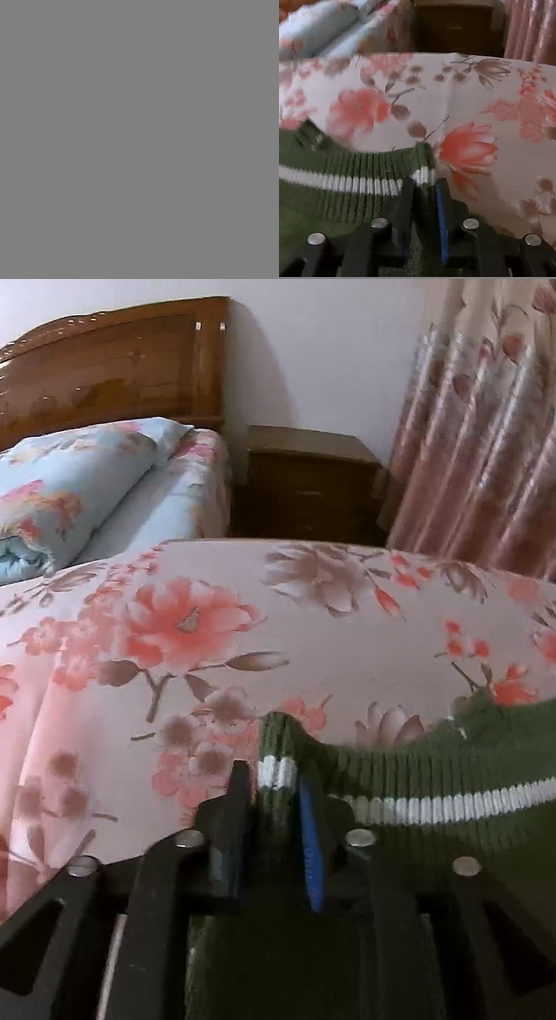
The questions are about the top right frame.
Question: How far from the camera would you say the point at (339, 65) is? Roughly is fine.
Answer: 272 mm.

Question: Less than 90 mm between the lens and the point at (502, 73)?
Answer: No.

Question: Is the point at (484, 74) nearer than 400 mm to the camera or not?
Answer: Yes.

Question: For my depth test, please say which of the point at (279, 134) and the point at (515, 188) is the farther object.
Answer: The point at (279, 134).

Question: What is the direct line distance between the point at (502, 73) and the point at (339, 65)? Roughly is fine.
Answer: 224 mm.

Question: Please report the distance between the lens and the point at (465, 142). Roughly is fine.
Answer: 166 mm.

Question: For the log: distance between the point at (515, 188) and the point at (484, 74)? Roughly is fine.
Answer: 134 mm.

